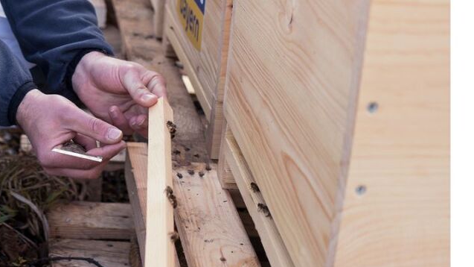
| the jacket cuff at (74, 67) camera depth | 5.8ft |
